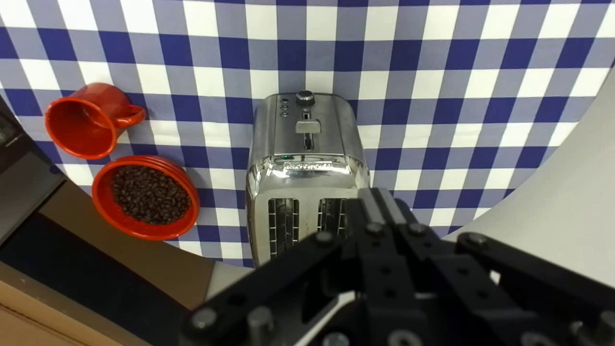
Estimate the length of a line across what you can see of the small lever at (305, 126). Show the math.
True size ≈ 2.9 cm
Endpoints: (295, 127), (320, 126)
Size in the image = sqrt((320 - 295)^2 + (127 - 126)^2) = 25 px
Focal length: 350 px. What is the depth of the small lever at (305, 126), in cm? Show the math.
Distance = focal length * true size / size in the image = 350 * 2.9 / 25 = 40.6 cm
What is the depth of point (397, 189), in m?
0.617
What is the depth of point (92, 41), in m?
0.486
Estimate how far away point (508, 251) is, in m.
0.117
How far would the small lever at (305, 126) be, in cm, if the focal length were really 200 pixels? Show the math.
Distance = focal length * true size / size in the image = 200 * 2.9 / 25 = 23.2 cm
